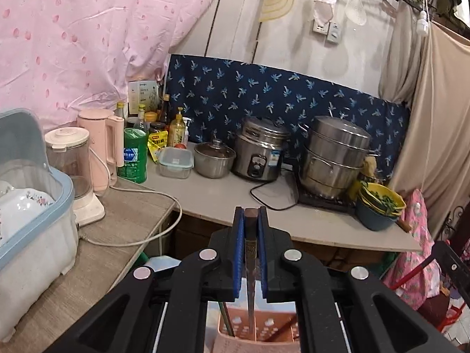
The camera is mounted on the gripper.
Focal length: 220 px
Suppose a pointer is wrongly resting on the rice cooker instead of the blender. To fix it, should it slide right or left in the picture? -> Left.
In a depth map where nearer surfaces are rendered brighter, which of the blender or the rice cooker would appear darker? -> The rice cooker.
If a sensor reports each object's distance from the lens in meters, which reading would be lower, the blender or the green jug? -> The blender.
A person faces the camera. To push the rice cooker toward the blender, which way should they slide it, their left or right? -> Right.
Would you be wrong to say the green jug is in neither the centre nor the left of the picture? -> Yes.
